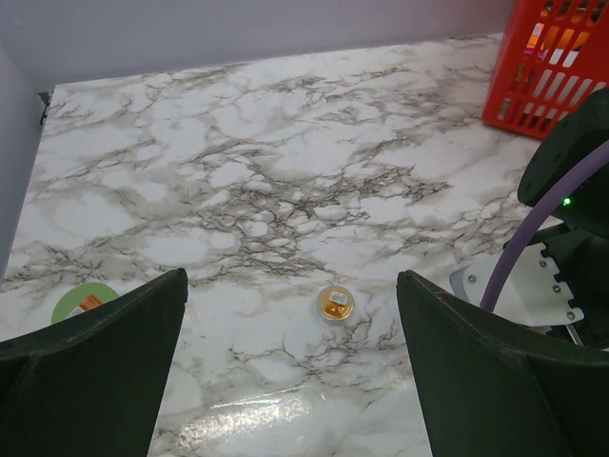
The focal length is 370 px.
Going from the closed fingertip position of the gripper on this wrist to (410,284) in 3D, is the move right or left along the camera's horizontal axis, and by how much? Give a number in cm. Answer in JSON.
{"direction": "right", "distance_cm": 4.3}

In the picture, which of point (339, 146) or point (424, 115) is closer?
point (339, 146)

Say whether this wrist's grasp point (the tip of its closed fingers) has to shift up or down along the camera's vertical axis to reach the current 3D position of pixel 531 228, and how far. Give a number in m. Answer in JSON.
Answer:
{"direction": "up", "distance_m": 0.021}

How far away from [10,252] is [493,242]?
57.1 centimetres

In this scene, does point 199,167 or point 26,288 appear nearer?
point 26,288

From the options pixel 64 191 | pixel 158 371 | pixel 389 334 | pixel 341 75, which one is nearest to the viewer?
pixel 158 371

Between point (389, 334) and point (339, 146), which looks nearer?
point (389, 334)

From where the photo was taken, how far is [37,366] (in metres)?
0.068

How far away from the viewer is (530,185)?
8.69 inches

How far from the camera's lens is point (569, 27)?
394mm

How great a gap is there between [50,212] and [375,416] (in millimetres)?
450

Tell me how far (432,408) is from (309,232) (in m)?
0.345

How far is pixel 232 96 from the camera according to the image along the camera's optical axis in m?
0.586

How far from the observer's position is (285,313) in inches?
15.52

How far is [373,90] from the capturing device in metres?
0.592

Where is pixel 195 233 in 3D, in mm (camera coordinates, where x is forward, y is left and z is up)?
(448, 134, -1)

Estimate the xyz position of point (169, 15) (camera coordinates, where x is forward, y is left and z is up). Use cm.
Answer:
(56.7, 21.1, 33.4)

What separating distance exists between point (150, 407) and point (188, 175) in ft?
1.373

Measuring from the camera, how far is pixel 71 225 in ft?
1.495

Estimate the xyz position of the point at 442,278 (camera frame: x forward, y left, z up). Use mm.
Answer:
(414, -150, -51)

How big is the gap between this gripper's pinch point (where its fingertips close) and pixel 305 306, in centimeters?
25.7

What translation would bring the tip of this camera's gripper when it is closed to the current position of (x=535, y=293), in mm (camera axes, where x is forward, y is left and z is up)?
(112, -168, -24)

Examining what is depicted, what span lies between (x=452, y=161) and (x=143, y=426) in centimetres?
49.5

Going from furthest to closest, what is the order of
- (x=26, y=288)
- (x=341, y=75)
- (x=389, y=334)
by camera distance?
(x=341, y=75)
(x=26, y=288)
(x=389, y=334)

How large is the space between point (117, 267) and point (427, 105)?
0.490 meters

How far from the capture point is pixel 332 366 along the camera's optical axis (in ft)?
1.197

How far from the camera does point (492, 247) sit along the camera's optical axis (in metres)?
0.437
